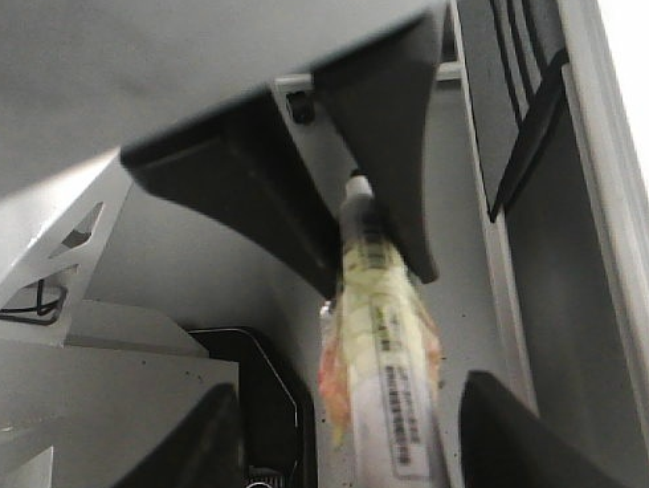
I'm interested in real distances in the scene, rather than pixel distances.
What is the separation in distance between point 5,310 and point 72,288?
5.4cm

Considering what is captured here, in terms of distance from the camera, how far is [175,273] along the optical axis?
121.4 centimetres

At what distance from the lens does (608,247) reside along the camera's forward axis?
0.296 metres

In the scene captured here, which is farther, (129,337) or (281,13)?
(129,337)

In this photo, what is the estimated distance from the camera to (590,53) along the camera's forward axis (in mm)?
317

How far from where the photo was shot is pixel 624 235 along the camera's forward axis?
28.2cm

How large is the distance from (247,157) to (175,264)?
1134 millimetres

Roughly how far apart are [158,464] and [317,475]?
3.339 feet

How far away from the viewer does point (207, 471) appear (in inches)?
3.50

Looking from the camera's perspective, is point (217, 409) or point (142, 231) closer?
point (217, 409)

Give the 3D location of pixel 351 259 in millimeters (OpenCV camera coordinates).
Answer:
(6, 3, 142)

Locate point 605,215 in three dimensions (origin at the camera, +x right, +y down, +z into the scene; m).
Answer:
(0.129, -0.013, 0.293)

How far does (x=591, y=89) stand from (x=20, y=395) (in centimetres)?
47.5

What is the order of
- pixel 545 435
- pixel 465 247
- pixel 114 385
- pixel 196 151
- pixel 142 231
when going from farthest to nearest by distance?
pixel 142 231, pixel 465 247, pixel 114 385, pixel 196 151, pixel 545 435

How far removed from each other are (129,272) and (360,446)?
118.0 cm

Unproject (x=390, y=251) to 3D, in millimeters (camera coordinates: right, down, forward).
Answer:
(15, 2, 143)

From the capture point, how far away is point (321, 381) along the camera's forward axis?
14.3 cm

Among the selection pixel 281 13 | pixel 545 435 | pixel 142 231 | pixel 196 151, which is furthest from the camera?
pixel 142 231

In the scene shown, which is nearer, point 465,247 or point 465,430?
point 465,430

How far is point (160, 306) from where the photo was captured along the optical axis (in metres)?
1.192

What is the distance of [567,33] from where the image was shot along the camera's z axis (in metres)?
0.330

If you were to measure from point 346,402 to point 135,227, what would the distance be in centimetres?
119.5

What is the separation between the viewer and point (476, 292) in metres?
1.140
